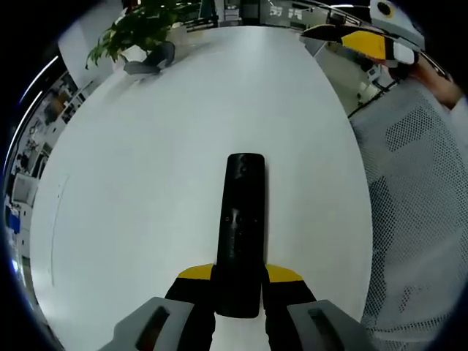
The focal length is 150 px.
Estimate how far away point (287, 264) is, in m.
0.121
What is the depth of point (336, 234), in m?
0.128
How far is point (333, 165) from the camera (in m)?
0.157
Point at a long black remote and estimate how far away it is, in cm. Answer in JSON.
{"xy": [238, 268], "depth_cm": 9.9}
